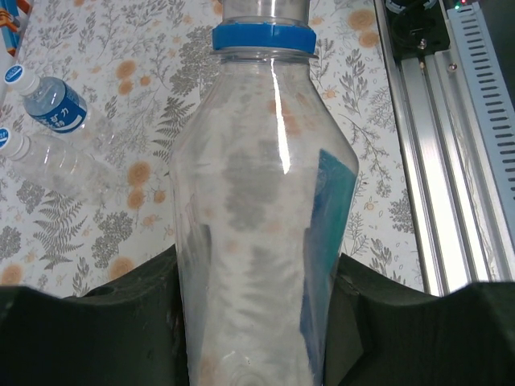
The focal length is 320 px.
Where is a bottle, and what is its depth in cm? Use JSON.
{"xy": [43, 158], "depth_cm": 37.2}
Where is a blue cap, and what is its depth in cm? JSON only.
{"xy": [238, 34], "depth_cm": 8.1}
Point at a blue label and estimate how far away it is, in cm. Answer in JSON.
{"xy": [67, 117], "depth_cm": 42.7}
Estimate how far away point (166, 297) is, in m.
0.076
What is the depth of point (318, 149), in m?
0.081
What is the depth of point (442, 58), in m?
0.418
